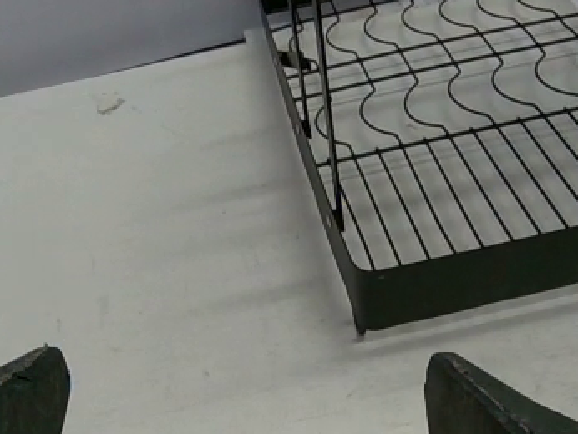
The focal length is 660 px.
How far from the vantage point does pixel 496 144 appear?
0.487 m

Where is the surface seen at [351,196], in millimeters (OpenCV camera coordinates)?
(43, -14, 464)

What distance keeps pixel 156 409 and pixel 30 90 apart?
412mm

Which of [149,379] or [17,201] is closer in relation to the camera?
[149,379]

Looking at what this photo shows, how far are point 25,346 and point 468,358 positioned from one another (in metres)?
0.279

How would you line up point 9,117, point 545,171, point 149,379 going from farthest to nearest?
point 9,117, point 545,171, point 149,379

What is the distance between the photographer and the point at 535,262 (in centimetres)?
35.7

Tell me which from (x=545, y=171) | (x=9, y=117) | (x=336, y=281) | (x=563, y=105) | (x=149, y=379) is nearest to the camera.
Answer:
(x=149, y=379)

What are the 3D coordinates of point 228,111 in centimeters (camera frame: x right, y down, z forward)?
(-5.2, -8.9, 56.9)

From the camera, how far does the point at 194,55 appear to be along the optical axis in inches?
24.99

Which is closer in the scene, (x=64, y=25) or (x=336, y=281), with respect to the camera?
(x=336, y=281)

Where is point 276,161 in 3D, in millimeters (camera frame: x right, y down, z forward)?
(-10, -42, 517)

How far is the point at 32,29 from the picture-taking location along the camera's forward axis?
62.2 cm

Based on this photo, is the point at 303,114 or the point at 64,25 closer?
the point at 303,114

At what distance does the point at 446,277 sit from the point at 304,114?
207mm

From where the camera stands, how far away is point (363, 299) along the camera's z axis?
0.357 m

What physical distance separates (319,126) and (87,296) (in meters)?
0.219

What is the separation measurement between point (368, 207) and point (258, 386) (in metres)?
0.150

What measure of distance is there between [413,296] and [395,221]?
0.097 meters

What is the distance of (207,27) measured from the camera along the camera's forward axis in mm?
664

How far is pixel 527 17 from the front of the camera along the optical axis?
0.600 m

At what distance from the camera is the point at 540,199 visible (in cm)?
45.0

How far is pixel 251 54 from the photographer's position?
0.626 m
